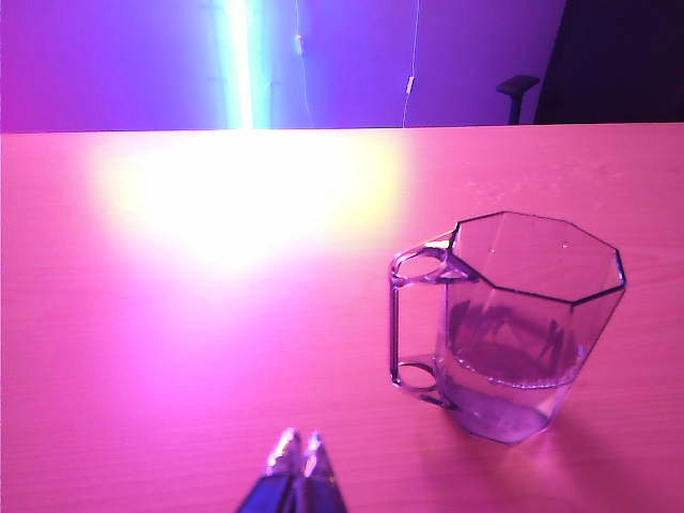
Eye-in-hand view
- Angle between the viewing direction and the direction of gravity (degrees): 58
